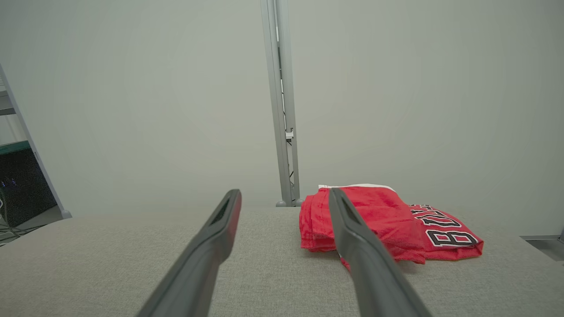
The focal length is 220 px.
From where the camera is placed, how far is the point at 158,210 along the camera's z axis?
0.85m

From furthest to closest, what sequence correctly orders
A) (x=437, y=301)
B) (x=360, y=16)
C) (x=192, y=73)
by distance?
(x=192, y=73)
(x=360, y=16)
(x=437, y=301)

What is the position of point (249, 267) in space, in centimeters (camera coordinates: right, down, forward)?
(-4.5, 15.4, 30.6)

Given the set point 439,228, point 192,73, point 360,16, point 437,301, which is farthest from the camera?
point 192,73

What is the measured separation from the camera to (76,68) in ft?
2.31

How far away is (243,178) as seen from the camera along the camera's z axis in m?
0.78

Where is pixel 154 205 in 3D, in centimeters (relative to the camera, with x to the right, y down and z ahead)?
(-49.4, 18.4, 84.3)

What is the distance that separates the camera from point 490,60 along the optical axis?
577mm

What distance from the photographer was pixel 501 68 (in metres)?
0.58

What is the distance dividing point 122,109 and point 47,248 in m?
0.49

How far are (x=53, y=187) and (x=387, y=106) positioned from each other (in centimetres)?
131.5

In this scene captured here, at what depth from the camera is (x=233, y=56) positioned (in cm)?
65.6

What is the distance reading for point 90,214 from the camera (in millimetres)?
888

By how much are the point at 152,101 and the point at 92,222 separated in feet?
1.33

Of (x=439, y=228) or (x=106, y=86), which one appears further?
(x=106, y=86)

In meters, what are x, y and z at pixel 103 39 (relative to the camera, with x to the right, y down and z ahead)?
(-0.566, -0.381, 0.669)

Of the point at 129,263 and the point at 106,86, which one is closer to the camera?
the point at 129,263

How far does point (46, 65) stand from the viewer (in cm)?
70.7

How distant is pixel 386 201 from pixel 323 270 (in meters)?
0.14

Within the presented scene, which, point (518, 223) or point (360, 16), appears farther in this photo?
point (518, 223)

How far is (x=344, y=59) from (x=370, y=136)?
0.25 metres

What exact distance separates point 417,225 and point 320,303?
0.572 ft

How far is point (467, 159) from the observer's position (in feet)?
2.21
